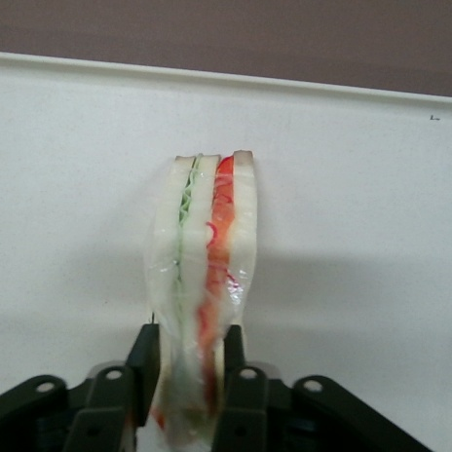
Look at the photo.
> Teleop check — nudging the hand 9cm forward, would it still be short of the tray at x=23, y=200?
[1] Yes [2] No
2
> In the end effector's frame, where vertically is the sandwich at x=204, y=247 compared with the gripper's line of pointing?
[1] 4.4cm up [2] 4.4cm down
1
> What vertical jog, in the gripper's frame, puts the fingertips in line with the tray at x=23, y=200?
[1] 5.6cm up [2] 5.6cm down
1
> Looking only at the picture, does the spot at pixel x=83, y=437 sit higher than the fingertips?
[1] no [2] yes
1
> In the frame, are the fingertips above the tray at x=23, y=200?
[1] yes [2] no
2
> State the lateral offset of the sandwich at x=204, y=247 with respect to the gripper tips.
0.5cm right
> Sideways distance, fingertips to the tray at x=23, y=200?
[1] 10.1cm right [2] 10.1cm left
2
